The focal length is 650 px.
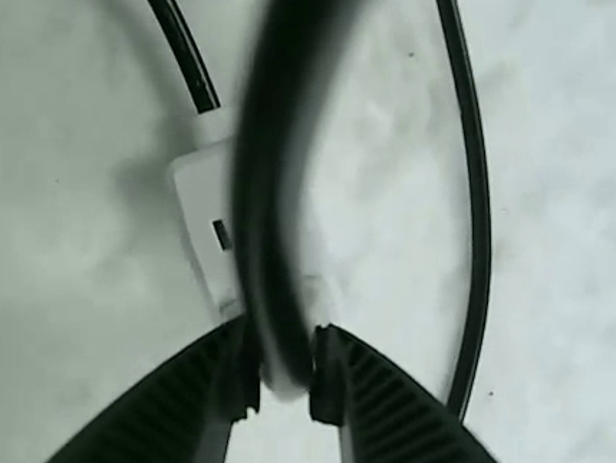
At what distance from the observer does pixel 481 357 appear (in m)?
0.157

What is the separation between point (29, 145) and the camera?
0.466ft

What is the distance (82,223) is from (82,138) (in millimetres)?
19

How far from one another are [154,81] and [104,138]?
17 millimetres

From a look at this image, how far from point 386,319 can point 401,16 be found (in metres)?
0.068

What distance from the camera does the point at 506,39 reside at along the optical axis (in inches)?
5.59

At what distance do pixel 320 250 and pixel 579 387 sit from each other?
0.073 metres

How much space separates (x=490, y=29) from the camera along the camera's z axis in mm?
141

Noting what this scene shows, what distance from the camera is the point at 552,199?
0.149m

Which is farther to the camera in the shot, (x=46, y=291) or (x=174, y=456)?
(x=46, y=291)

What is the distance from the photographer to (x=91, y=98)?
14.1 cm

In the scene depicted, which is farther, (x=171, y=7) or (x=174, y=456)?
(x=171, y=7)

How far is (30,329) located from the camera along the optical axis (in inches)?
5.93

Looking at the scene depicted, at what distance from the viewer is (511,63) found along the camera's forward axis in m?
0.143

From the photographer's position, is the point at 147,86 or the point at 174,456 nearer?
the point at 174,456

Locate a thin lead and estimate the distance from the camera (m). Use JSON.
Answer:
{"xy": [162, 9], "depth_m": 0.138}

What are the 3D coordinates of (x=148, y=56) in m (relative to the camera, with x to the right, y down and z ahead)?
(-0.035, -0.038, 0.142)

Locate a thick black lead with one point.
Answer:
[286, 124]

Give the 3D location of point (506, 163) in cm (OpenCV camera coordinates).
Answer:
(4.4, -1.5, 14.7)
